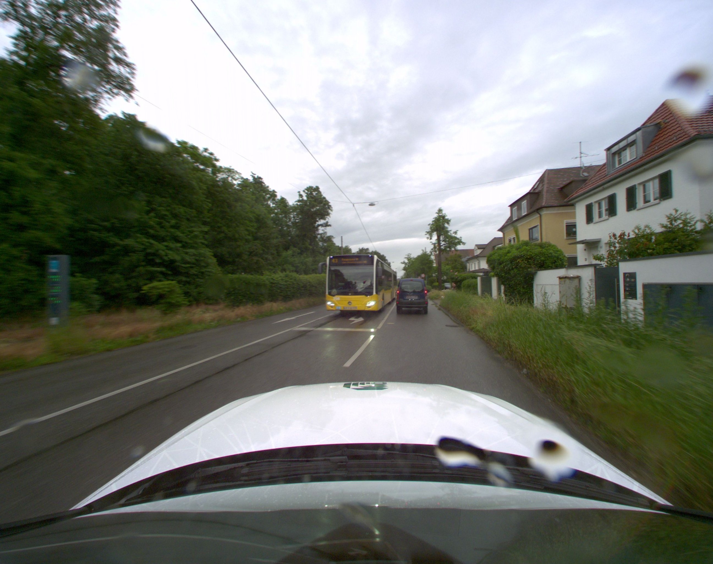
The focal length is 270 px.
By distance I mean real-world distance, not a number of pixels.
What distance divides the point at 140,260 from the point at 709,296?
19.9 meters

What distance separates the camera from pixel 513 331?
16.5 feet

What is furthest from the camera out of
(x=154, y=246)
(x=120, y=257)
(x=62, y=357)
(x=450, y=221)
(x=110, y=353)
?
(x=450, y=221)

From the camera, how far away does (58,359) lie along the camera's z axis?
5.75 meters

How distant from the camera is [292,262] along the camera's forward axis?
3174 cm

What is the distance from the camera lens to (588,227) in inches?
712

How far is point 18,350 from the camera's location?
5.37 meters

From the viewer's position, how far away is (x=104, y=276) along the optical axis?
12741 millimetres

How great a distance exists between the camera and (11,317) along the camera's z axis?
30.4 ft

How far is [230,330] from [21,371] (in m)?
4.44

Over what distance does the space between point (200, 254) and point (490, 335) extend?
16838 mm

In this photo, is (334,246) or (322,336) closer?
(322,336)

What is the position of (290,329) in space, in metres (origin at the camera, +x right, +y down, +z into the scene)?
(-2.33, 1.60, 8.77)

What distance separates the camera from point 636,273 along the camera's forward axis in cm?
701

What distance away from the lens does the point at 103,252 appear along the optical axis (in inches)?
601

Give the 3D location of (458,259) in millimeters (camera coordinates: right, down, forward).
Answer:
(25575, -5364, 70515)

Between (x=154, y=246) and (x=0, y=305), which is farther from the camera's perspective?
(x=154, y=246)

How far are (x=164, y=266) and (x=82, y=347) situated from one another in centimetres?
963

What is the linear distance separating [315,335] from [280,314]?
287 inches

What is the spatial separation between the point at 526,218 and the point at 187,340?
30764 mm

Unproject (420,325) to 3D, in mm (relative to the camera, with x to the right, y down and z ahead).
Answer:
(2050, 1555, 9286)

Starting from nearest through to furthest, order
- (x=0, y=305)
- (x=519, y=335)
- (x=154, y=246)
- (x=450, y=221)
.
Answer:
(x=519, y=335) < (x=0, y=305) < (x=154, y=246) < (x=450, y=221)

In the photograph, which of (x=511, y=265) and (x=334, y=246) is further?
(x=334, y=246)
